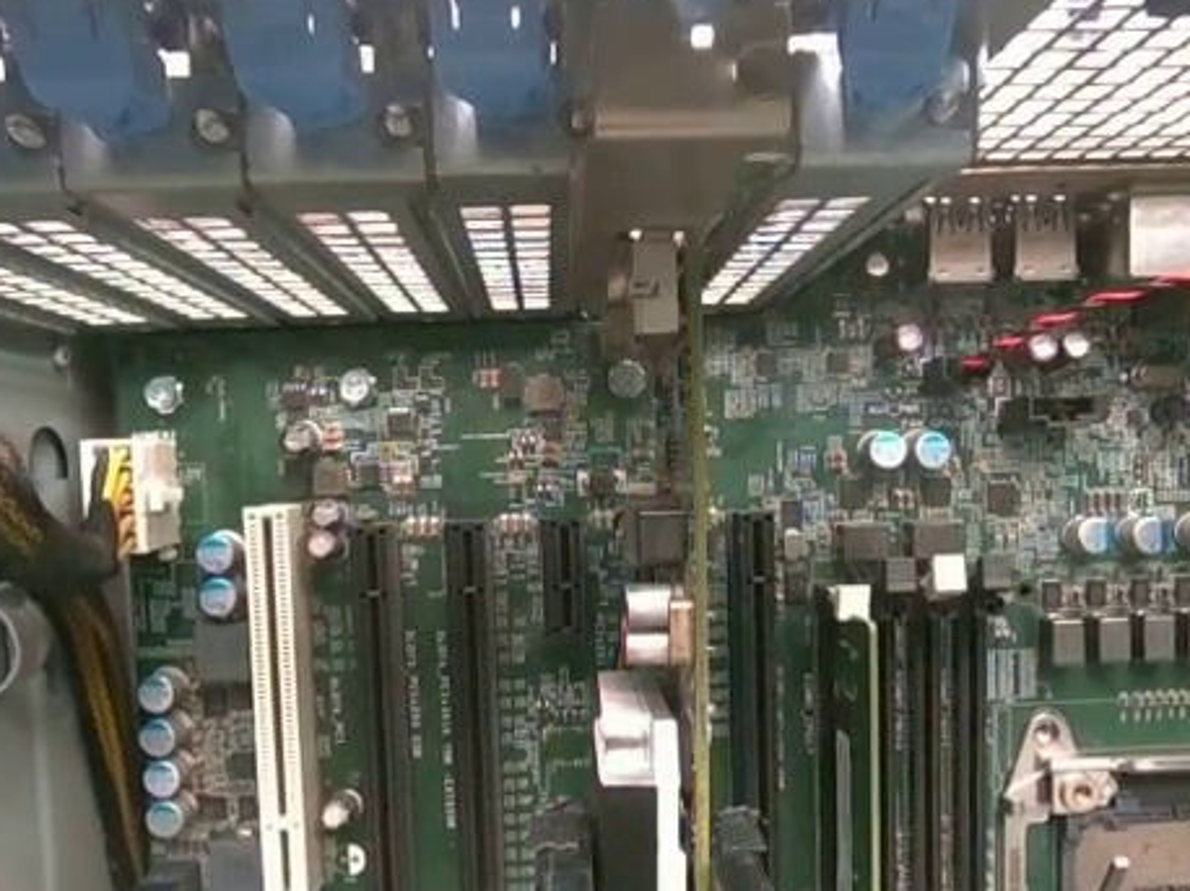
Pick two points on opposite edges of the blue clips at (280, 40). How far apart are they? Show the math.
Physical span ≈ 1.2 cm
Endpoints: (230, 52), (349, 25)
Span in pixels = √((349 − 230)² + (52 − 25)²) = 122 px
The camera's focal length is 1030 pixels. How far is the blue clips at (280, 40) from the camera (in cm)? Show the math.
Distance from the camera = focal length × physical span ÷ span in pixels = 1030 × 1.2 ÷ 122 = 10.1 cm
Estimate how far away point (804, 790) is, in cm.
22.9
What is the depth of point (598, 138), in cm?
11.3
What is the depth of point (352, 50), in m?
0.106
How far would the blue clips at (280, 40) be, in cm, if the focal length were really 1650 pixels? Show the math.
Distance from the camera = focal length × physical span ÷ span in pixels = 1650 × 1.2 ÷ 122 = 16.2 cm
